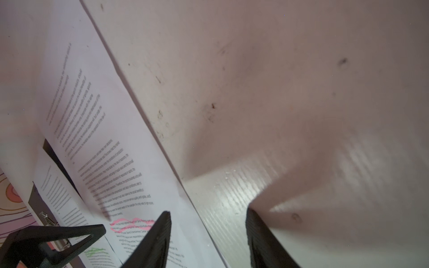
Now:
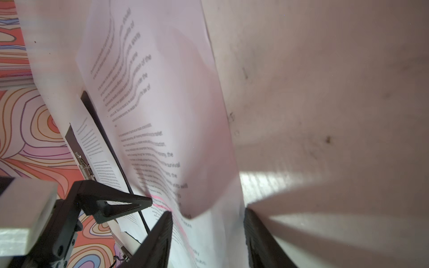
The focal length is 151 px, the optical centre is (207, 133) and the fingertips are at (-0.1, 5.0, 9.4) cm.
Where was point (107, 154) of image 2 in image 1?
[76, 198]
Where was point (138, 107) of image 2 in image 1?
[93, 138]
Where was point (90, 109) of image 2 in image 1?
[52, 155]
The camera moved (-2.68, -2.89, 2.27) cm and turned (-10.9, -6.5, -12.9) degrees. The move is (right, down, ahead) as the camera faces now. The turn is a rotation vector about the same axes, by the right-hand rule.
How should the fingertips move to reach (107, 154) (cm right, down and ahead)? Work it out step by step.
In image 1: (76, 198)
Lens distortion: small, but non-square pixels can throw off triangulation
Estimated depth ≈ 25.3 cm
Right of the camera ≈ -16.7 cm
Down from the camera ≈ 3.3 cm
From the fingertips = (right, down, depth) − fingertips = (-16.7, 3.3, 25.3) − (-0.1, 5.0, 9.4) = (-16.6, -1.7, 15.9) cm
Between the fingers? no
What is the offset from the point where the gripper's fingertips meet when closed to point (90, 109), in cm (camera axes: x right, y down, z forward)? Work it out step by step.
In image 1: (52, 155)
Lens distortion: small, but non-square pixels can throw off triangulation
Estimated depth ≈ 23.2 cm
Right of the camera ≈ -17.9 cm
Down from the camera ≈ -3.4 cm
From the fingertips = (right, down, depth) − fingertips = (-17.9, -3.4, 23.2) − (-0.1, 5.0, 9.4) = (-17.8, -8.4, 13.8) cm
Between the fingers? no
